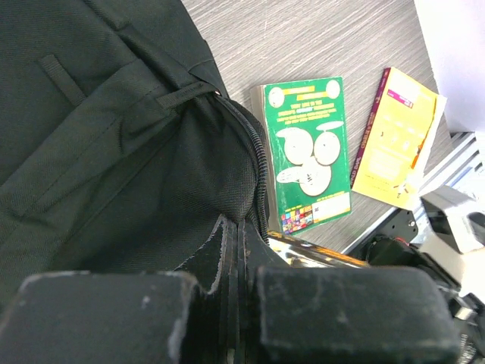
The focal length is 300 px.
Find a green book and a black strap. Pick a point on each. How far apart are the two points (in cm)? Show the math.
Green book: pixel (300, 113), depth: about 37.8 cm
Black strap: pixel (49, 62), depth: about 23.7 cm
Gap in the image plane: about 22.9 cm
Depth gap = 37.8 - 23.7 = 14.1 cm
Straight-line distance = sqrt(gap in the image plane^2 + depth gap^2) = sqrt(22.9^2 + 14.1^2) = 26.9 cm
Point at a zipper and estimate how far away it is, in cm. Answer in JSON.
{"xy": [261, 186], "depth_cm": 14.9}
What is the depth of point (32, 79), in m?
0.24
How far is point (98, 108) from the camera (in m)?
0.22
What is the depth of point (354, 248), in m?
0.49
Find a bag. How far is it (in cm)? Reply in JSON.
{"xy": [130, 152], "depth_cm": 23.4}
